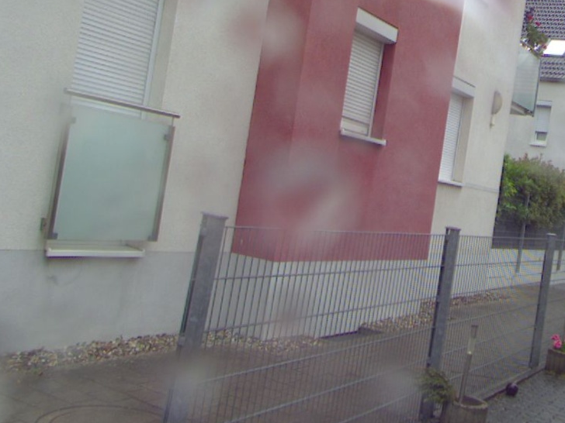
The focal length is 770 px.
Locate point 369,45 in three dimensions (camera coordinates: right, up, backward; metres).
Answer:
(0.95, 1.76, -8.30)

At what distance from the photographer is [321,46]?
7366 millimetres

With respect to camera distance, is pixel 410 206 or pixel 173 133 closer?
pixel 173 133

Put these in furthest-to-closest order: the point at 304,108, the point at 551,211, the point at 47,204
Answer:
the point at 551,211 > the point at 304,108 > the point at 47,204

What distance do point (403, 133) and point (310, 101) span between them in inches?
75.4

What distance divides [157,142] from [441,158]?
4406 mm

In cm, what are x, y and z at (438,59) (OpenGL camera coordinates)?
(193, 183, -933)

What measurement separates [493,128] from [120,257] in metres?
7.89

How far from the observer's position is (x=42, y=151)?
5.79 metres

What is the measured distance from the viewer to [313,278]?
7778mm

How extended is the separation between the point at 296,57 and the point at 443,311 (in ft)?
15.7

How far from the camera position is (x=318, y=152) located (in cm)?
755

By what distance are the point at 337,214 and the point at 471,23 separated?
4817 mm

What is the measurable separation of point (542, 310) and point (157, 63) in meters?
4.11

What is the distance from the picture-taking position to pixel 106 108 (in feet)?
20.8

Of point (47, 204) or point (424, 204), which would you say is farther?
point (424, 204)

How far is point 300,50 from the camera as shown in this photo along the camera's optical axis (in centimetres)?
722

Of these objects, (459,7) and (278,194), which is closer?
(278,194)

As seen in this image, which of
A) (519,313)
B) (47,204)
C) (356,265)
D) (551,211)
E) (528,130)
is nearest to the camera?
(47,204)

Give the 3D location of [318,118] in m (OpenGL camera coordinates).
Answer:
(0.36, 0.88, -7.46)

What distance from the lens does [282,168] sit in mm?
7278

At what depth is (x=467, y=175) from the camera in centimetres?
1183

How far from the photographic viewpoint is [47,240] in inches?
229
